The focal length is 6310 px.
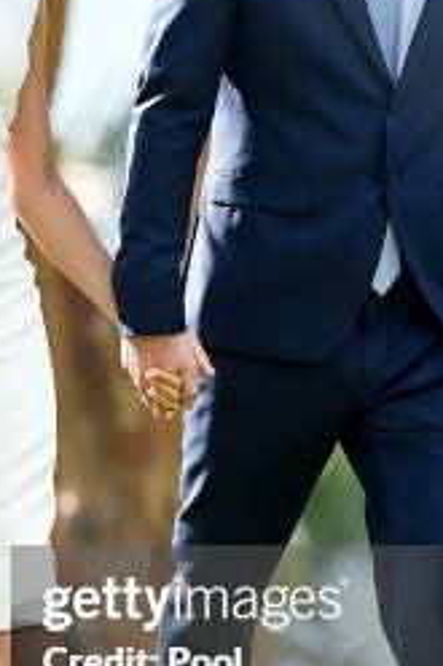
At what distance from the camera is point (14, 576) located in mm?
9566

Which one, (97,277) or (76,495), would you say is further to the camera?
(76,495)

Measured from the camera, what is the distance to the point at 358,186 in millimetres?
9324

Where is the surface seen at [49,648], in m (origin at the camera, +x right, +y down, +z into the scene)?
(-0.26, 0.48, 9.51)

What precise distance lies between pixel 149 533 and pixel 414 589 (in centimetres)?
1531

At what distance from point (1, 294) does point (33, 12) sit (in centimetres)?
47

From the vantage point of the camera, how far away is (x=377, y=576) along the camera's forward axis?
957cm

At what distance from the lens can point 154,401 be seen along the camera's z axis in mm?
9413

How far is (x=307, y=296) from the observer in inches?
367

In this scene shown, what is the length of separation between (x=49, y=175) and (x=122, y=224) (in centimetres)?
63

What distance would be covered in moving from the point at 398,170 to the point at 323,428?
0.44 meters

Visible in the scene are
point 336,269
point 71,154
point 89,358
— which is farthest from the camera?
point 71,154

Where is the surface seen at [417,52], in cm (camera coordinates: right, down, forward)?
(29, -41, 933)

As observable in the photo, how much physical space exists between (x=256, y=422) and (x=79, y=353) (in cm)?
1483

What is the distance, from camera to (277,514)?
967 centimetres

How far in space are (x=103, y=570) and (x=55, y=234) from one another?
1494 cm

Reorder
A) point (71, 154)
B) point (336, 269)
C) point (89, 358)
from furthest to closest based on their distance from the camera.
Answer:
point (71, 154)
point (89, 358)
point (336, 269)

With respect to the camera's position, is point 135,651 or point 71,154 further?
point 71,154

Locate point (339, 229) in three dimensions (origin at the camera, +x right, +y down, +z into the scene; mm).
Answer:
(174, -152, 9316)

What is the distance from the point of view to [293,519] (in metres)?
9.74

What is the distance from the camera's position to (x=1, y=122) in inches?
379

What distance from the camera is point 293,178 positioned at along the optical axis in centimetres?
936

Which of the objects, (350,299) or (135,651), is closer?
(350,299)
